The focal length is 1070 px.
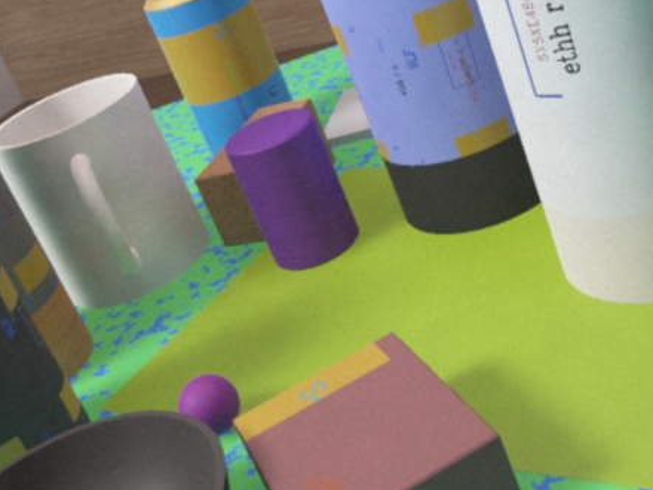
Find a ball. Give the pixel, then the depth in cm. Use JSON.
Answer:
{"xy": [211, 401], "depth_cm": 43.5}

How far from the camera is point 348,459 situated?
35.1 cm

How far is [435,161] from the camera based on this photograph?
0.505 metres

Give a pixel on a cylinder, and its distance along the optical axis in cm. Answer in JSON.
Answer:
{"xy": [293, 189], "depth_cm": 52.8}

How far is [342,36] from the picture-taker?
499 mm

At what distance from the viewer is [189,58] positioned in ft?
2.214

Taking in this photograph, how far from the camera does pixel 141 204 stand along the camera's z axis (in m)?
0.581

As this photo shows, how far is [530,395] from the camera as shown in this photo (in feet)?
1.293

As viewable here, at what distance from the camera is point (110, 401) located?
1.666ft

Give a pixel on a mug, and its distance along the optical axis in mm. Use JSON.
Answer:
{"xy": [125, 180], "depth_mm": 574}

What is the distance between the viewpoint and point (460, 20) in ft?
1.552

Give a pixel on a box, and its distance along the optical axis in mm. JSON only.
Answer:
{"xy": [379, 465], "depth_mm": 342}
